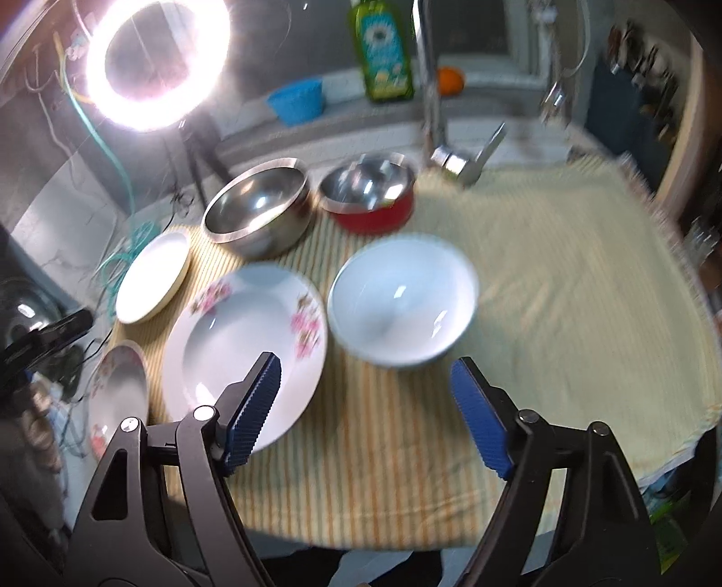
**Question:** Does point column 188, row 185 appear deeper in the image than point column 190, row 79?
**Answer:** yes

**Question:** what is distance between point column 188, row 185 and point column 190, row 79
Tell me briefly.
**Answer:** A string stretched from point column 188, row 185 to point column 190, row 79 would measure 308 mm.

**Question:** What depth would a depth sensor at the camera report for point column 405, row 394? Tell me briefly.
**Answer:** Point column 405, row 394 lies at roughly 218 mm from the camera.

